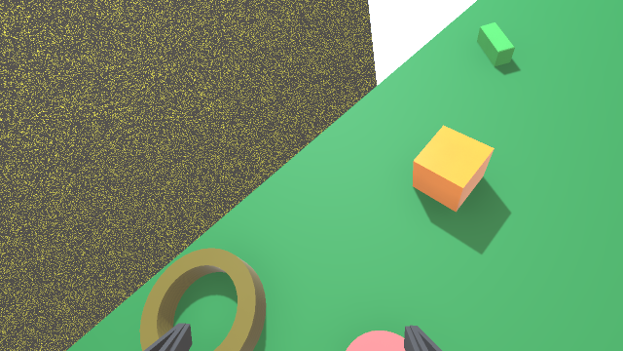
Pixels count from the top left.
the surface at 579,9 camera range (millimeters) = 370
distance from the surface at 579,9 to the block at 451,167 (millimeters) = 291
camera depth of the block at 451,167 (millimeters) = 261
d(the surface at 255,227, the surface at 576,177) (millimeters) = 296
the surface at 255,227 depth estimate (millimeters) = 330
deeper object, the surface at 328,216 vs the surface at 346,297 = surface at 328,216
